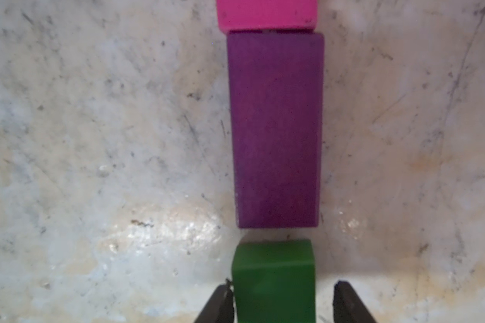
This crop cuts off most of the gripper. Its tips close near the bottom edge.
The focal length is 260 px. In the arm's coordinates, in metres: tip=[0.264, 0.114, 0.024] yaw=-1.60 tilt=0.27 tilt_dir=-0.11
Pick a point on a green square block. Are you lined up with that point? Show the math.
Green square block: at (274, 277)
Going straight down, the gripper lands at: (280, 306)
Gap right in the picture ≈ -0.002 m
Gap up in the picture ≈ 0.011 m
Picture right, in the arm's axes = (cos(yaw), sin(yaw)) = (cos(-1.60), sin(-1.60)) = (-0.029, -1.000)
Picture up, in the arm's axes = (-sin(yaw), cos(yaw)) = (1.000, -0.029)
Move = gap right × picture right + gap up × picture up = -0.002 × (-0.029, -1.000) + 0.011 × (1.000, -0.029) = (0.011, 0.002) m
Goal = tip + move = (0.264, 0.114) + (0.011, 0.002) = (0.275, 0.116) m
Length of the move = √(0.011² + 0.002²) = 0.011 m
Lined up (within 0.02 m)? 0.011 < 0.02, so yes
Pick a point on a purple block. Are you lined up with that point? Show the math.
Purple block: at (276, 63)
Going straight down, the gripper lands at: (280, 306)
Gap right in the picture ≈ -0.001 m
Gap up in the picture ≈ 0.079 m
Picture right, in the arm's axes = (cos(yaw), sin(yaw)) = (cos(-1.60), sin(-1.60)) = (-0.029, -1.000)
Picture up, in the arm's axes = (-sin(yaw), cos(yaw)) = (1.000, -0.029)
Move = gap right × picture right + gap up × picture up = -0.001 × (-0.029, -1.000) + 0.079 × (1.000, -0.029) = (0.079, -0.001) m
Goal = tip + move = (0.264, 0.114) + (0.079, -0.001) = (0.343, 0.113) m
Length of the move = √(0.079² + (-0.001)²) = 0.079 m
Lined up (within 0.02 m)? 0.079 ≥ 0.02, so no
